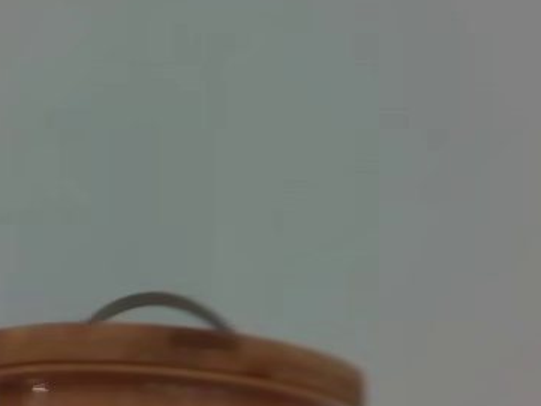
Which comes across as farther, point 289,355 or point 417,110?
point 417,110

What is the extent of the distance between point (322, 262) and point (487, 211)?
8.1 centimetres

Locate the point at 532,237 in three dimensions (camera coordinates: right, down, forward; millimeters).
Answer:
(118, 16, 425)

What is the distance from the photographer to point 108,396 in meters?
0.275

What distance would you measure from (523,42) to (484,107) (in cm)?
3.8

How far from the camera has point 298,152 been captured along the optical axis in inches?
16.88

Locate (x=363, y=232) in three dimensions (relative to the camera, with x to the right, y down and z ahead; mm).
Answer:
(42, 14, 419)

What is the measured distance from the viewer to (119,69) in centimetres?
44.0

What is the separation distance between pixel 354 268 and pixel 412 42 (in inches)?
4.58

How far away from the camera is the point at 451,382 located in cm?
40.4

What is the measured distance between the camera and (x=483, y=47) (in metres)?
0.450

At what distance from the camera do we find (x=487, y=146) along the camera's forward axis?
0.438 metres

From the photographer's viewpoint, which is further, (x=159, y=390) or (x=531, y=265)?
(x=531, y=265)

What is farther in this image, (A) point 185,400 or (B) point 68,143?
(B) point 68,143

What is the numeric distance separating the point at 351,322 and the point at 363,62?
0.127 m

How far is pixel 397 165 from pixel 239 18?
106 millimetres

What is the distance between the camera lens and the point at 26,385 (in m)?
0.291

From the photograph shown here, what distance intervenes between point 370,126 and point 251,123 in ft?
0.185

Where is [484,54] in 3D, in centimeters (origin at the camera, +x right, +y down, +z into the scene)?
(10.3, -7.2, 44.9)

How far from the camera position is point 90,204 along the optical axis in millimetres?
423

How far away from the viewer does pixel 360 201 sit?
0.424m
